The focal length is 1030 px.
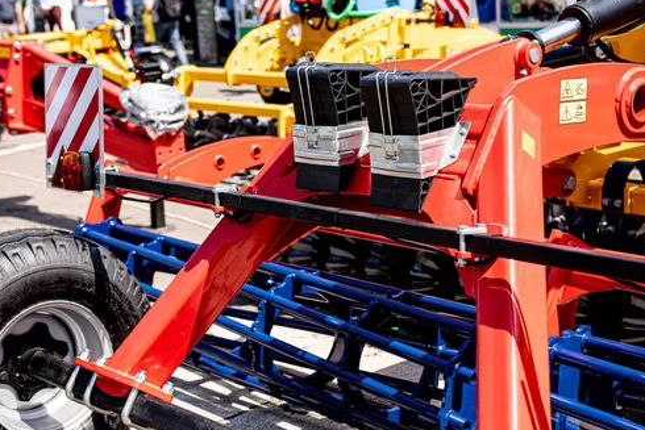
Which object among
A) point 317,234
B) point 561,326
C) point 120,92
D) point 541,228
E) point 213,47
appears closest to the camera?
point 541,228

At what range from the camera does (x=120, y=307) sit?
3440 millimetres

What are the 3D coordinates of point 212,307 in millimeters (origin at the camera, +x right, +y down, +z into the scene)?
(-319, 267, 2995)

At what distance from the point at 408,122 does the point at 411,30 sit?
6556 mm

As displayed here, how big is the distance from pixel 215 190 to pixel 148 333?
45 cm

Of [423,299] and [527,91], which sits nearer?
[527,91]

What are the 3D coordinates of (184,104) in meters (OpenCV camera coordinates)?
(-0.84, -0.68, 6.35)

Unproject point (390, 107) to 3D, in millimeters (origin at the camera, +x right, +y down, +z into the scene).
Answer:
(159, -252, 2422)

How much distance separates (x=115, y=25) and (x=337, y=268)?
513cm

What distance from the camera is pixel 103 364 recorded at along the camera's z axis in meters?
2.90

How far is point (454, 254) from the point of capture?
2.47 meters

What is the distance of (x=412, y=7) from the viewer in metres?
10.7

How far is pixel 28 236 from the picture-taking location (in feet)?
10.7

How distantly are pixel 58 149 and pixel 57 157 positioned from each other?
3 centimetres

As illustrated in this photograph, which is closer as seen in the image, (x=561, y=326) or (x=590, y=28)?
(x=590, y=28)

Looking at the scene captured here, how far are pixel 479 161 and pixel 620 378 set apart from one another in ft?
2.82

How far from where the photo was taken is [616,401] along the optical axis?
3.28m

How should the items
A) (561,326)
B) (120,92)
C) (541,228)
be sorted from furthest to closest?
1. (120,92)
2. (561,326)
3. (541,228)

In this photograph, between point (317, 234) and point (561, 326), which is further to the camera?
point (317, 234)

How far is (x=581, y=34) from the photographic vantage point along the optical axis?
298 cm

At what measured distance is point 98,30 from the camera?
31.6 feet

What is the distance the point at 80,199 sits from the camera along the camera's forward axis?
338 inches

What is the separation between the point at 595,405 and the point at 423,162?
1172 mm
